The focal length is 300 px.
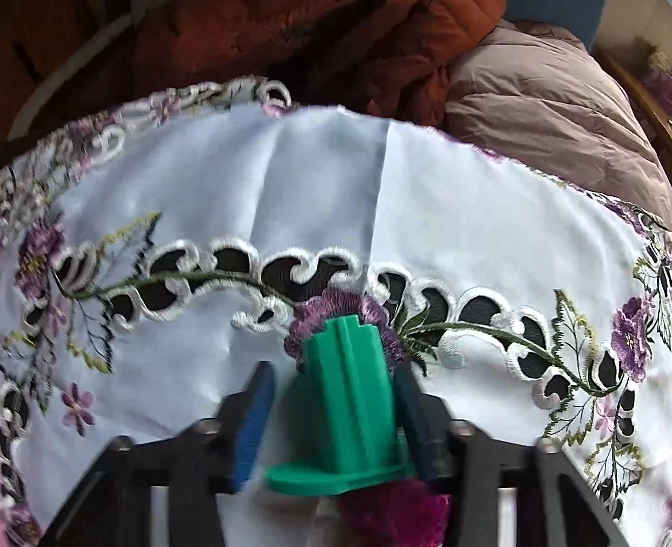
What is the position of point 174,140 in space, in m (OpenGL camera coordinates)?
(-0.111, 0.094, -0.174)

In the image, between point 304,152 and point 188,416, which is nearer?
point 188,416

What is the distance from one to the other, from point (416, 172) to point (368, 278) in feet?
0.24

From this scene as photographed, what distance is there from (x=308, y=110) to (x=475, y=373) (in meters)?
0.19

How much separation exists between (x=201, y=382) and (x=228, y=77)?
0.35 metres

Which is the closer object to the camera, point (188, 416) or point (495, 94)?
point (188, 416)

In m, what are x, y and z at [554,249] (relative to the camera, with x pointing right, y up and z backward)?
(0.140, 0.017, -0.158)

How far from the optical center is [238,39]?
0.961 ft

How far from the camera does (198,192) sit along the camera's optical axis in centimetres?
15.8

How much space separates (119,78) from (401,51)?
19.34 inches

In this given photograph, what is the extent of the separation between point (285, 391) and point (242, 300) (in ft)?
0.15

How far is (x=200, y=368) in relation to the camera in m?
0.12

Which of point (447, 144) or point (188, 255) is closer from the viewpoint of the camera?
point (188, 255)

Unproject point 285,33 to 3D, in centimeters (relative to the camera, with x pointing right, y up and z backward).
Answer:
(-6.3, 30.7, -29.2)

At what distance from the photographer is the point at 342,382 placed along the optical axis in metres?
0.10

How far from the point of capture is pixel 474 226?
0.523 ft

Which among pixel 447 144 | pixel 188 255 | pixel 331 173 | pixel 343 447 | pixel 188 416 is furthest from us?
pixel 447 144

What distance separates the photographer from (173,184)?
0.524 ft

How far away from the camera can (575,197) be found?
0.579 ft

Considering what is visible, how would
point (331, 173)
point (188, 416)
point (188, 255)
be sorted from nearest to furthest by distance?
1. point (188, 416)
2. point (188, 255)
3. point (331, 173)

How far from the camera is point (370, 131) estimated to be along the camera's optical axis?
181 millimetres

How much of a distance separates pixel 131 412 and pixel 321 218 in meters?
0.14

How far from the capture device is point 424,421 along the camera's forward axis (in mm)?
80
